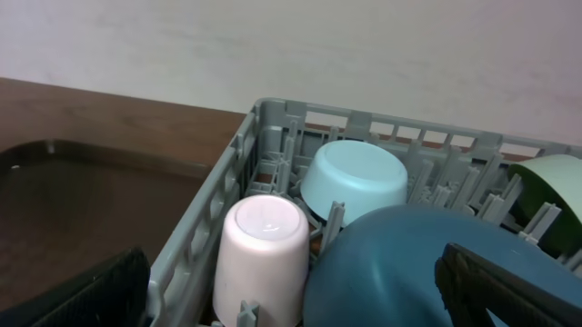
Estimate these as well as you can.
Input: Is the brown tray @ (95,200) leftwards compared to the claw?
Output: yes
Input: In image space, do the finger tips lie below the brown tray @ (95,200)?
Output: yes
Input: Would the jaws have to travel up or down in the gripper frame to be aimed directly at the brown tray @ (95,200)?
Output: down
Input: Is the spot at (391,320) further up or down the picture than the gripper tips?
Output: down
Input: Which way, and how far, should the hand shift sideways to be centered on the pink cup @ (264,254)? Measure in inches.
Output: left: 0.6 inches
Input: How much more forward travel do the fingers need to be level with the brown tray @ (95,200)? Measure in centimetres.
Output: roughly 22.0 centimetres
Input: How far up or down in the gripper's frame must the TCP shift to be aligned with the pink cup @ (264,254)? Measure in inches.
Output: down: 2.2 inches
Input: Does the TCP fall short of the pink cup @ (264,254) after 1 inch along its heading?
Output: yes
